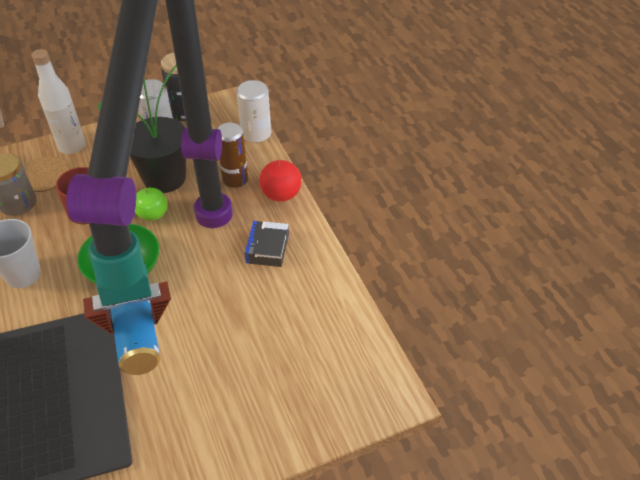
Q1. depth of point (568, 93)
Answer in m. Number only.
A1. 3.15

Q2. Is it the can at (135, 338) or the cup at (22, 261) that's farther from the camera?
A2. cup

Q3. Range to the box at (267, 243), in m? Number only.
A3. 1.31

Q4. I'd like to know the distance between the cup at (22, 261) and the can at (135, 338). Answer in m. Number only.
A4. 0.43

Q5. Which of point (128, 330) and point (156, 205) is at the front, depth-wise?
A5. point (128, 330)

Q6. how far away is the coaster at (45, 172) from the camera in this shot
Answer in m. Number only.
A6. 1.48

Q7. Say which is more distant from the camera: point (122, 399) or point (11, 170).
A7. point (11, 170)

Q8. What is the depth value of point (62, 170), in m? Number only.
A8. 1.49

